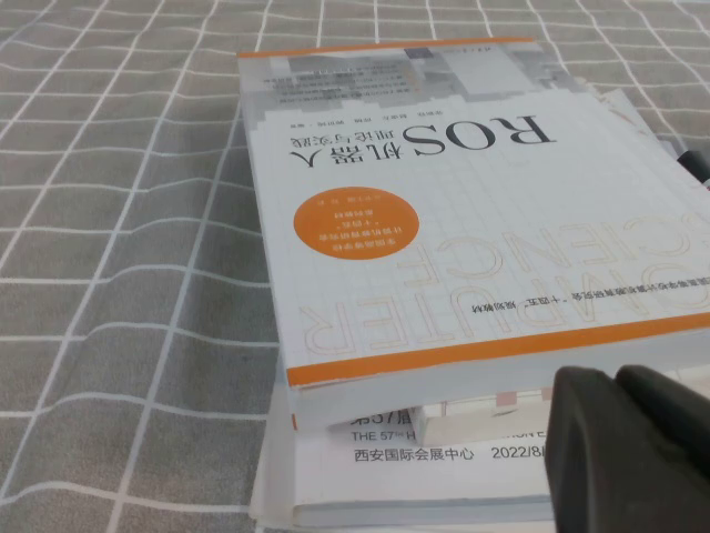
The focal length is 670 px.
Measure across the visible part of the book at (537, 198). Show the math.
True size ~ 19.7 cm
Edges: (264, 243), (690, 173)
Apparent size = sqrt((690 - 264)**2 + (243 - 173)**2) = 432 px
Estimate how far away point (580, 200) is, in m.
0.29
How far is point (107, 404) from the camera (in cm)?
26.5
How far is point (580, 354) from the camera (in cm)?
22.9
